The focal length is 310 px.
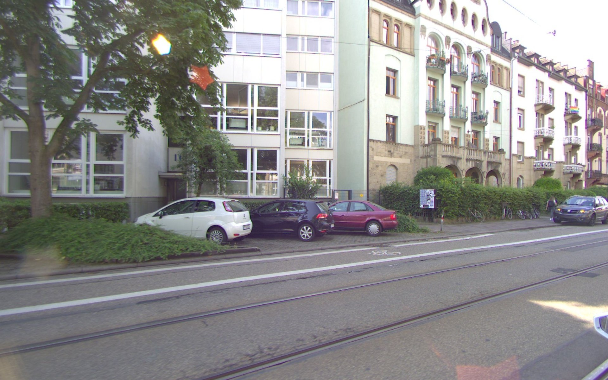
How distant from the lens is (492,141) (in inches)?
1271

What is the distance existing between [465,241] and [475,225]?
5.74 meters

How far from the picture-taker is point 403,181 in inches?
784

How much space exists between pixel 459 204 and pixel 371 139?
7.43 meters

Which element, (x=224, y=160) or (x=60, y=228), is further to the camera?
(x=224, y=160)

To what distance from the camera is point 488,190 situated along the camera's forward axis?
19758 mm

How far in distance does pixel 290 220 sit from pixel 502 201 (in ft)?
52.7

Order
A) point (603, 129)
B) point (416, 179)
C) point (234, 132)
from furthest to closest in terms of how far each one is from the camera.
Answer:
1. point (603, 129)
2. point (416, 179)
3. point (234, 132)

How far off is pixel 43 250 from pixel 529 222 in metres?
21.6

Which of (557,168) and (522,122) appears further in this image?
(557,168)

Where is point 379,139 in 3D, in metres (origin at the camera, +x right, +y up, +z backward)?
(5.39, 3.73, -23.01)

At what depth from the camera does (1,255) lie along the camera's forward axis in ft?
24.2

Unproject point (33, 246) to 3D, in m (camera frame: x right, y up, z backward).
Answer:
(-6.58, -1.26, -7.53)

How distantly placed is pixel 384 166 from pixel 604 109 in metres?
48.8

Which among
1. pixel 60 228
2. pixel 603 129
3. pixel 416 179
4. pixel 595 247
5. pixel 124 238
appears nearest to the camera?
pixel 124 238

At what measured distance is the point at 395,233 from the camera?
12.5m

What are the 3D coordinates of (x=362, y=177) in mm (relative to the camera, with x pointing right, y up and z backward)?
(3957, 1033, -22118)

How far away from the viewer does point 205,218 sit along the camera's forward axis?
9.49 metres

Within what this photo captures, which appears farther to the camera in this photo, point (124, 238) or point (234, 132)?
point (234, 132)

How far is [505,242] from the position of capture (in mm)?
10395

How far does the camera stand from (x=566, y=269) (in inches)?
260

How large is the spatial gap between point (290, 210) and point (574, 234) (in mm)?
11740

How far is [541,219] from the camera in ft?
63.5
